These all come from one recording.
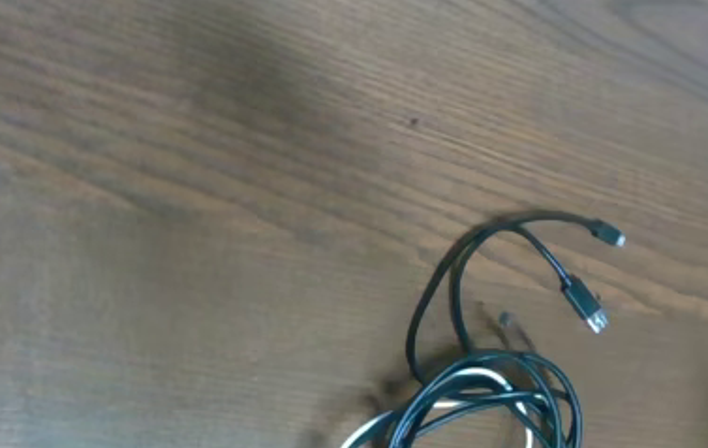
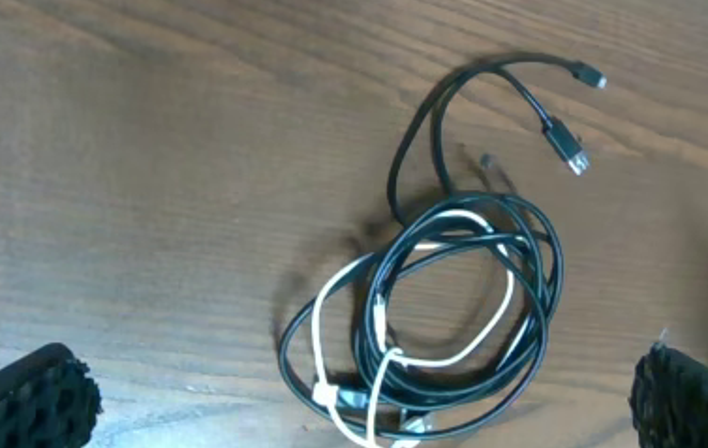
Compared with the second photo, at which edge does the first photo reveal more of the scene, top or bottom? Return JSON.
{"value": "top"}
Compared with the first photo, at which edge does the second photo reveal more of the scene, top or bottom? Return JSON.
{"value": "bottom"}
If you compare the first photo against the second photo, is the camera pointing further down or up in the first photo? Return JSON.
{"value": "up"}
